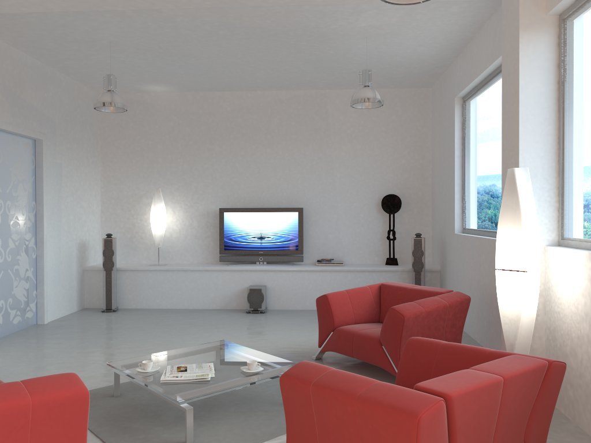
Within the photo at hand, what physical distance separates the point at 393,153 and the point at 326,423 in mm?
6468

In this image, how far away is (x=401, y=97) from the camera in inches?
327

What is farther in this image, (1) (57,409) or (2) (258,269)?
(2) (258,269)

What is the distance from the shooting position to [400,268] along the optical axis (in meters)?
7.70

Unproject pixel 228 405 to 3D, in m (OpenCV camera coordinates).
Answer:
(-0.51, 1.39, 3.87)

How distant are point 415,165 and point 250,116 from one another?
2822 mm

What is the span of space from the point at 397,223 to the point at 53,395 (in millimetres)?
6671

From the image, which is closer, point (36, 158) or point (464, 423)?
point (464, 423)

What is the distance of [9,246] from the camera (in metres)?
6.28

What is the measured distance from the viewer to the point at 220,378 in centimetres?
362

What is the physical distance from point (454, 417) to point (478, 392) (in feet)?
0.54

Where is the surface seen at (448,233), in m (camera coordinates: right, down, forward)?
(2.14, 0.17, 7.16)

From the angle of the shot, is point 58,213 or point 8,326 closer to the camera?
point 8,326

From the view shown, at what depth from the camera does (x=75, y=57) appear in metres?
6.62

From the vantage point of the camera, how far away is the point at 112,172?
8.61 meters

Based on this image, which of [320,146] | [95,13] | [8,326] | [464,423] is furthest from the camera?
[320,146]

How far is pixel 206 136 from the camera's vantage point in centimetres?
851

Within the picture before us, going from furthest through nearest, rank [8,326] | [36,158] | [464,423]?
1. [36,158]
2. [8,326]
3. [464,423]

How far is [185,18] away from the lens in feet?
17.5

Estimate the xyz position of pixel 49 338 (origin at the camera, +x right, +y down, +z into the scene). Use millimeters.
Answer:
(-2901, 1384, 6033)

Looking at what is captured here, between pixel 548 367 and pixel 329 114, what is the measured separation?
6.42 metres

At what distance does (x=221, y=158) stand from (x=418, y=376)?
242 inches

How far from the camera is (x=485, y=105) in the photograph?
5929 mm
